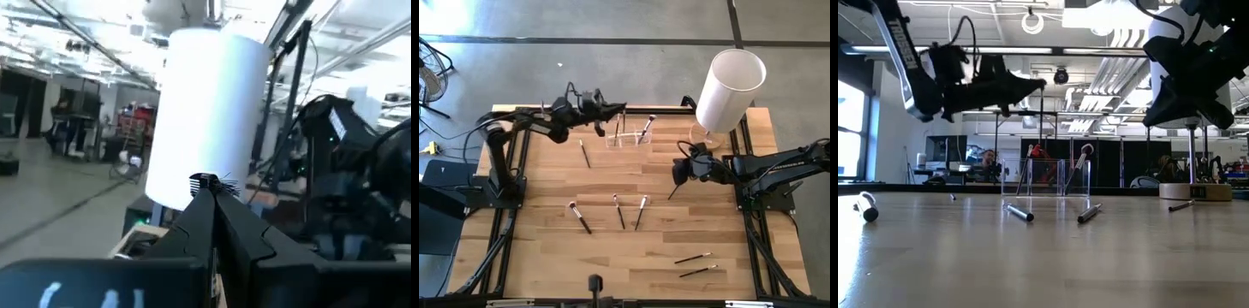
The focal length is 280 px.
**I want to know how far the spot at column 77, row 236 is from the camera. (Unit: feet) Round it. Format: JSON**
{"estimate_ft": 8}

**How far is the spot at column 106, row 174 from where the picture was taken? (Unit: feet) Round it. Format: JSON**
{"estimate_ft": 16}

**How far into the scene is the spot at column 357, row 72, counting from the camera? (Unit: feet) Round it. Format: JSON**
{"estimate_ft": 12}

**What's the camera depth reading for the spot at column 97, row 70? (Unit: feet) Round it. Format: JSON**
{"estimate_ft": 15}

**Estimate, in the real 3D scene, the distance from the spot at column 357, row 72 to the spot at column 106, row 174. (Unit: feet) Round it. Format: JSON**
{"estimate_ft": 14}

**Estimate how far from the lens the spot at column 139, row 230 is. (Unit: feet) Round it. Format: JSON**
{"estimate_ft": 2}

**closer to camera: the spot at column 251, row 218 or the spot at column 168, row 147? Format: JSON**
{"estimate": "spot at column 251, row 218"}

